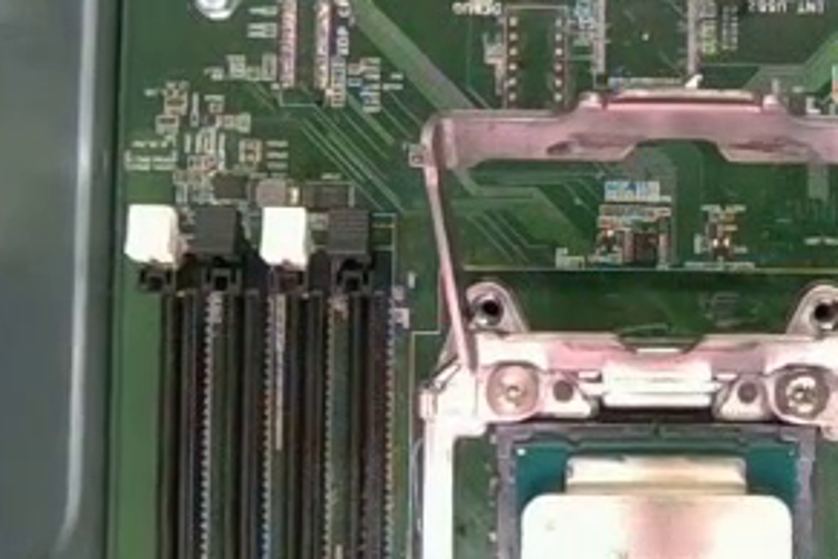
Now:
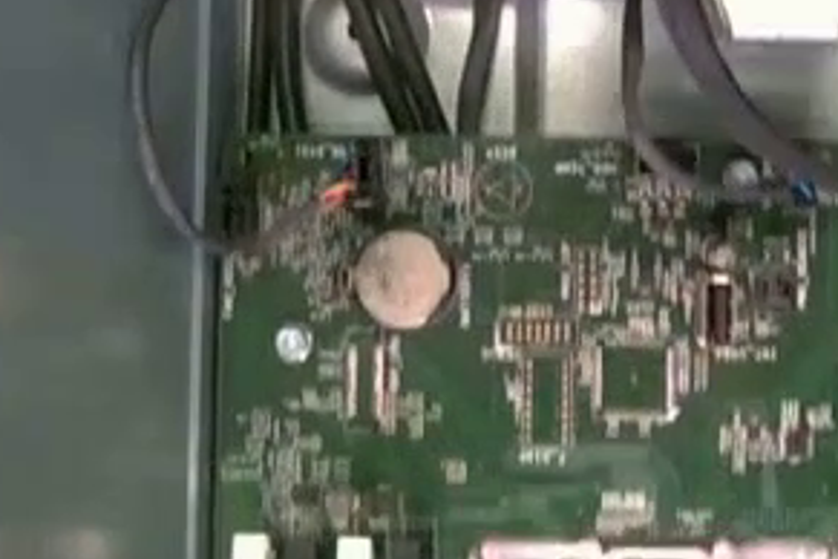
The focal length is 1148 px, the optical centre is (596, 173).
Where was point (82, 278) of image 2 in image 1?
out of view
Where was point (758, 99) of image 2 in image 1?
out of view
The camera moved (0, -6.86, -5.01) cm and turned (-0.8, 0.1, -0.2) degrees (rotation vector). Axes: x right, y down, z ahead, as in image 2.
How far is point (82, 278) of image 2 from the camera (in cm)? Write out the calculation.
Same point in image 1: out of view, so can't triangulate
Depth by eye ≈ 18.4 cm
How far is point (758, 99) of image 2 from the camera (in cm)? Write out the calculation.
Same point in image 1: out of view, so can't triangulate
Depth by eye ≈ 25.7 cm
